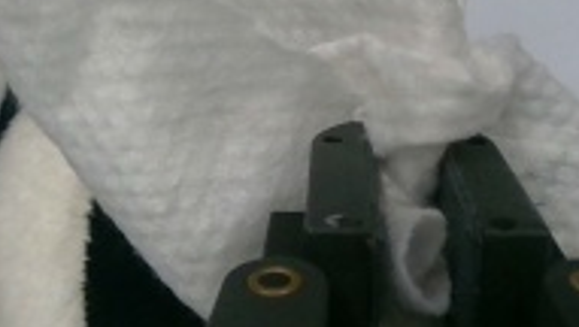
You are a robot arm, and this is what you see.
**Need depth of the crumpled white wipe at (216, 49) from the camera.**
The depth is 9.6 centimeters.

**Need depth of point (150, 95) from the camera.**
The depth is 9.6 centimeters.

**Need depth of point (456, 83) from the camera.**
The depth is 9.4 centimeters.

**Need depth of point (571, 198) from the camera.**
The depth is 10.7 centimeters.

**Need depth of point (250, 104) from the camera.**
The depth is 10.0 centimeters.

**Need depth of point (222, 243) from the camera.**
The depth is 9.7 centimeters.

